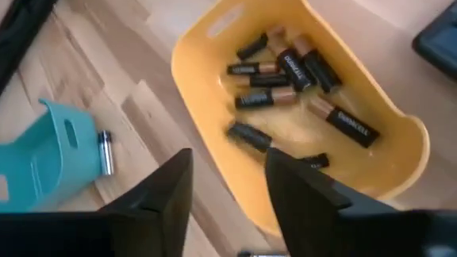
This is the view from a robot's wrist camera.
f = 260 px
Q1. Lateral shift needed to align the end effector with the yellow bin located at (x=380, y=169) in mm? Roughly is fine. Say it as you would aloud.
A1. ninety-six millimetres to the right

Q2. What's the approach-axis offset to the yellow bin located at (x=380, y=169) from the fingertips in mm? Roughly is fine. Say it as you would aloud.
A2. forty millimetres

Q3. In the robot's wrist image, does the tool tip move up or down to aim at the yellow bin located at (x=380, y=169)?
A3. down

